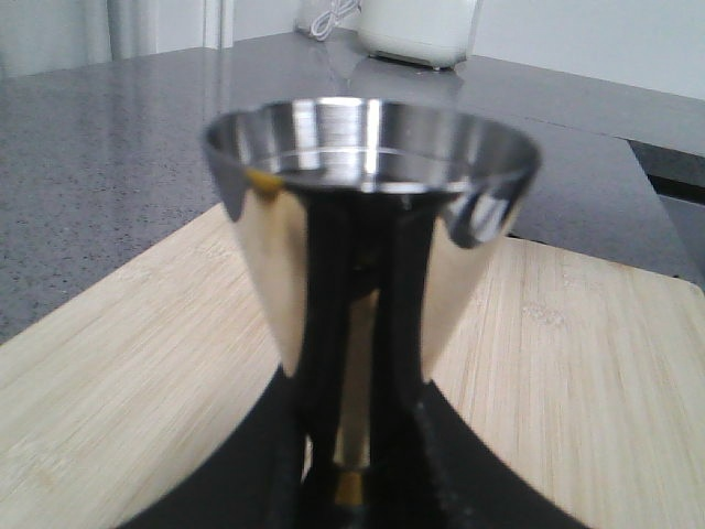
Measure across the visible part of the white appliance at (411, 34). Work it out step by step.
True size ≈ 20.4 cm
Endpoints: (358, 34), (473, 34)
Size in the image = 473 - 358 = 115 px
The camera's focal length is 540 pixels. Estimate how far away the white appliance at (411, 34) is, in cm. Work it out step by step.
Depth = focal length × true size / size in the image = 540 × 20.4 / 115 = 95.8 cm
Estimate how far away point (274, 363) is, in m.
0.207
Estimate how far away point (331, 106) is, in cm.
10.6
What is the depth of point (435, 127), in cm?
10.6
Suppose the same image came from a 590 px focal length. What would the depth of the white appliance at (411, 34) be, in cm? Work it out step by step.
Depth = focal length × true size / size in the image = 590 × 20.4 / 115 = 104.7 cm
